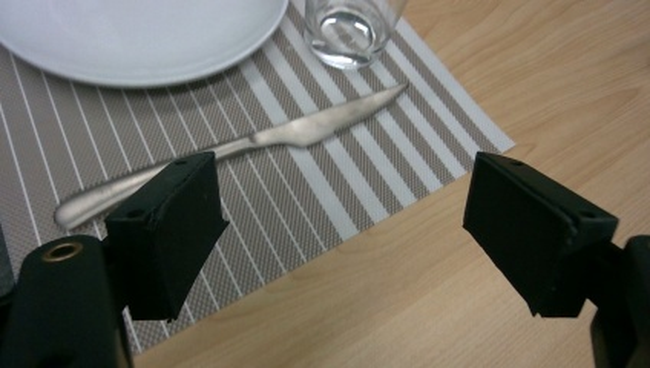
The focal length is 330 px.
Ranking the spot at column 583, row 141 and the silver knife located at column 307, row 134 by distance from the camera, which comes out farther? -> the spot at column 583, row 141
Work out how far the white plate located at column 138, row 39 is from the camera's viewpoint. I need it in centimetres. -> 22.7 centimetres
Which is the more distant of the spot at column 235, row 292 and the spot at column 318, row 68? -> the spot at column 318, row 68
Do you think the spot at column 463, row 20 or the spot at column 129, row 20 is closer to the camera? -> the spot at column 129, row 20
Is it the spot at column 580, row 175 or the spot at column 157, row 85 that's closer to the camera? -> the spot at column 157, row 85
